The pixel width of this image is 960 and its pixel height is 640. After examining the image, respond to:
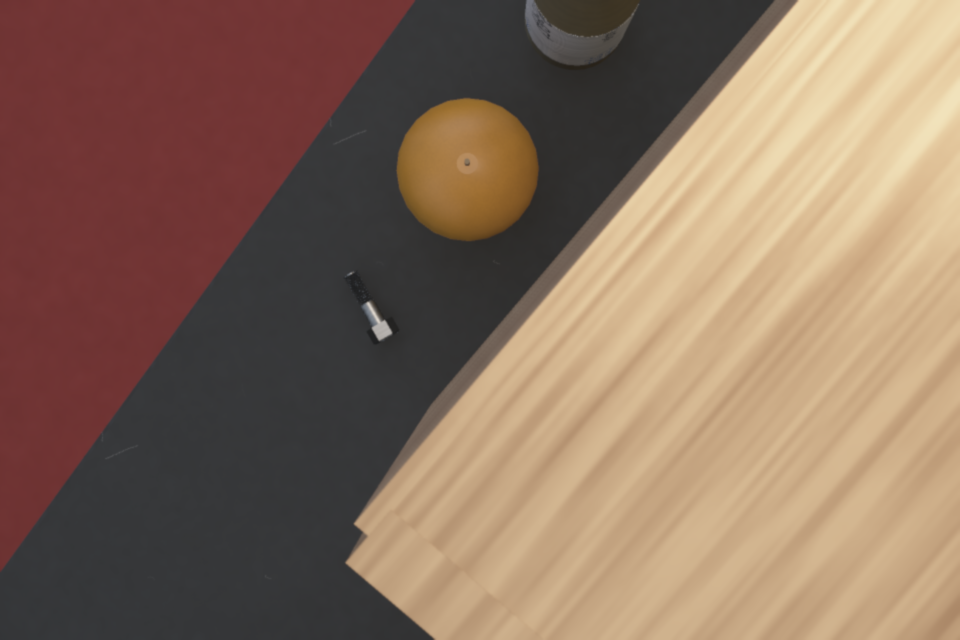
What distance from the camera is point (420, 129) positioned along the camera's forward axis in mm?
749

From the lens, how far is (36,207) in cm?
166.2

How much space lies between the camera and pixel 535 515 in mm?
307

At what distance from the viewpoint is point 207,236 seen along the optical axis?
166.2cm

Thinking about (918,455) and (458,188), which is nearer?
(918,455)

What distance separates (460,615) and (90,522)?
1.726ft

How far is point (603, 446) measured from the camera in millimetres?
307

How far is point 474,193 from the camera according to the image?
739mm

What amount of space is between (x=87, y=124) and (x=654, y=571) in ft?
4.736

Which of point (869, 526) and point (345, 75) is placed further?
point (345, 75)

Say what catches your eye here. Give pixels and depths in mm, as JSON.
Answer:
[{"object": "bolt", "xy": [371, 311], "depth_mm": 787}]

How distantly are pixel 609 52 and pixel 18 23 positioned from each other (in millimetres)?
1046

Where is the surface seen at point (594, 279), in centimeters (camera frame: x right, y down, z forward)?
(2.1, -0.8, 30.7)

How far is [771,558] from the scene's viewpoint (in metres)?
0.307

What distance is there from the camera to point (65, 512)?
79.7 cm

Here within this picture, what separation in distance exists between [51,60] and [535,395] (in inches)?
57.23

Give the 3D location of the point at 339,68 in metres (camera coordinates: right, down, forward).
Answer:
(-0.142, -0.255, 1.663)

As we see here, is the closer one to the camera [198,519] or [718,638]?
[718,638]
